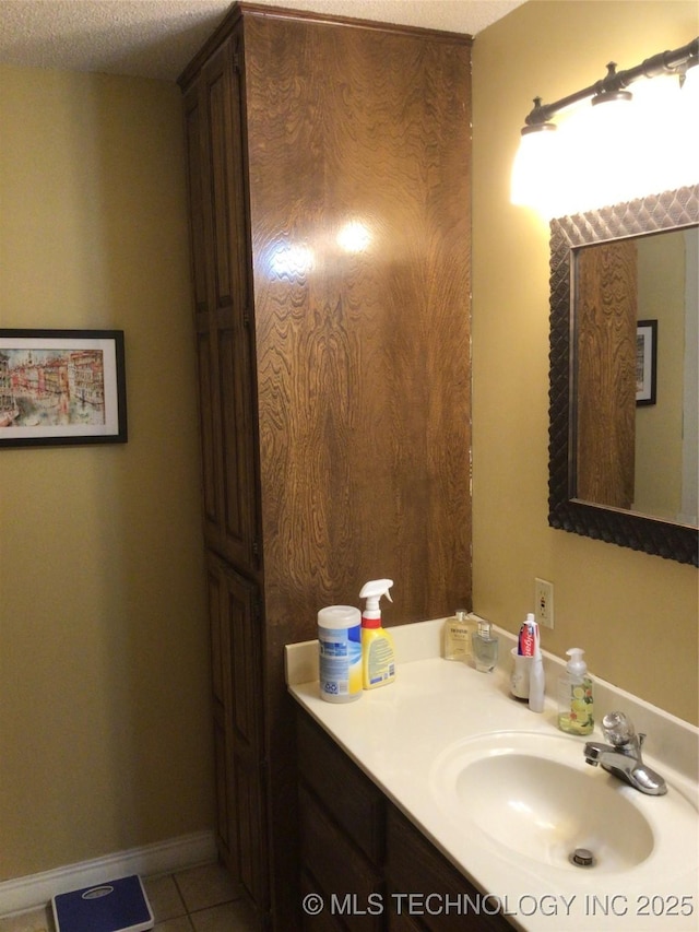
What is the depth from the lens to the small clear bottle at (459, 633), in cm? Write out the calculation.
Edge pixels: (462, 609), (454, 661)
Actual size across the view: about 13.1 cm
Apparent size = sqrt((462 - 454)^2 + (661 - 609)^2) = 53 px
Focal length: about 820 px
Depth = focal length * actual size / apparent size = 820 * 13.1 / 53 = 202.7 cm
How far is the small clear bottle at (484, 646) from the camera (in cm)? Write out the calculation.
Edge pixels: (484, 621), (484, 672)
Actual size across the view: about 12.5 cm
Apparent size = 672 - 621 = 51 px
Depth = focal length * actual size / apparent size = 820 * 12.5 / 51 = 201.0 cm
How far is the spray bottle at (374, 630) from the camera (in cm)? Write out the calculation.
Edge pixels: (376, 580), (378, 687)
Actual size across the view: about 24.6 cm
Apparent size = sqrt((378 - 376)^2 + (687 - 580)^2) = 107 px
Depth = focal length * actual size / apparent size = 820 * 24.6 / 107 = 188.5 cm
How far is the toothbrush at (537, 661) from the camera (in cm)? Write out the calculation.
Edge pixels: (537, 623), (534, 712)
Actual size across the view: about 18.8 cm
Apparent size = sqrt((537 - 534)^2 + (712 - 623)^2) = 89 px
Depth = focal length * actual size / apparent size = 820 * 18.8 / 89 = 173.2 cm
